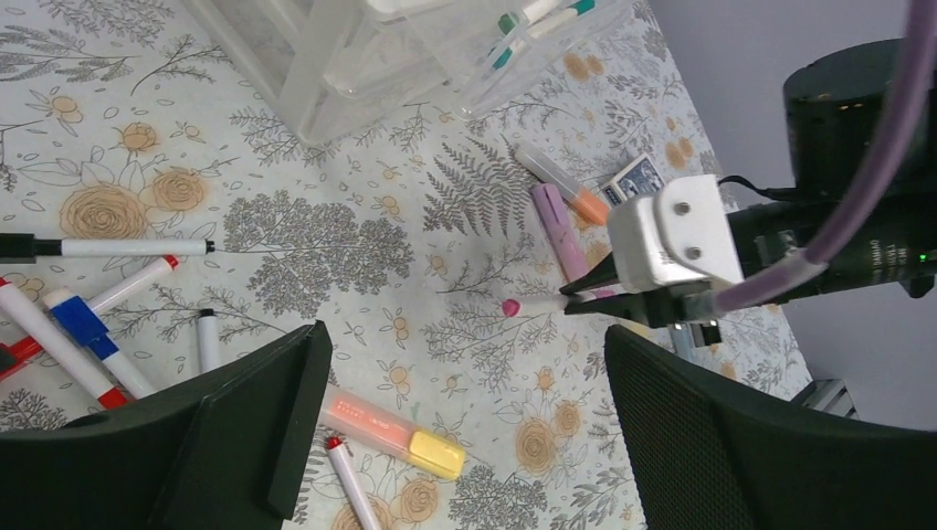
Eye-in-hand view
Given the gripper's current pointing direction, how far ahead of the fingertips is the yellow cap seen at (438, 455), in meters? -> 0.025 meters
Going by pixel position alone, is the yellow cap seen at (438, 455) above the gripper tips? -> No
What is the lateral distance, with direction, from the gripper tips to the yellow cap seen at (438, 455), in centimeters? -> Left: 1.9 centimeters
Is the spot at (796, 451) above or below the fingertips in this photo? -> Below
